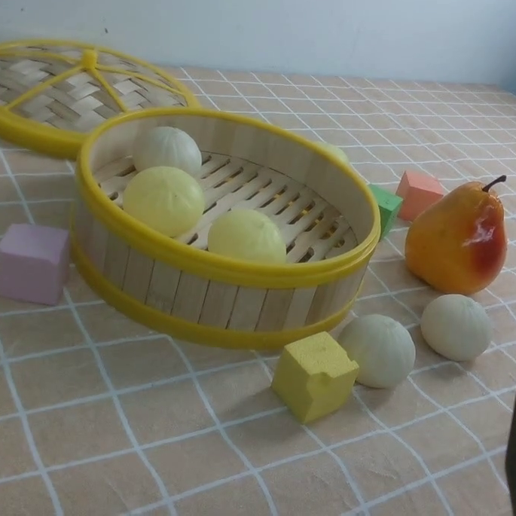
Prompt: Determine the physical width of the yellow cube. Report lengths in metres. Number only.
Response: 0.047

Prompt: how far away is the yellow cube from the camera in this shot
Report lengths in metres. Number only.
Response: 0.392

